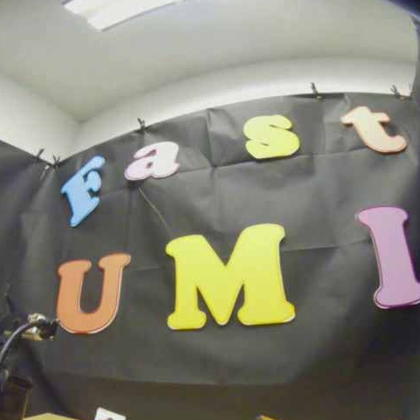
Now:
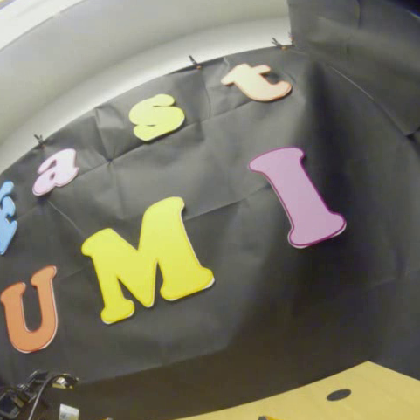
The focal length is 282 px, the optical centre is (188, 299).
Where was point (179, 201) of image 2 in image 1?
[280, 230]
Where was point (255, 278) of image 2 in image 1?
[333, 323]
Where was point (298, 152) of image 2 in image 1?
[403, 214]
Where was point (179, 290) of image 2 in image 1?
[257, 316]
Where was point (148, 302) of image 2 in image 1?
[221, 319]
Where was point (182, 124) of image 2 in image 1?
[295, 152]
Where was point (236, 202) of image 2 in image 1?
[334, 246]
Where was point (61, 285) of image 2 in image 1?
[132, 277]
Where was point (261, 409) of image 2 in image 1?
out of view
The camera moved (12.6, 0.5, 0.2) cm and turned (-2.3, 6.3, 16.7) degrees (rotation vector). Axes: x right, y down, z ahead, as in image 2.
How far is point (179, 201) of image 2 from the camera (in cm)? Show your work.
In image 1: (280, 230)
Lens distortion: too large to triangulate
Depth by eye ≈ 76.2 cm
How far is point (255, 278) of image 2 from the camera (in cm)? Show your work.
In image 1: (333, 323)
Lens distortion: too large to triangulate
Depth by eye ≈ 64.4 cm
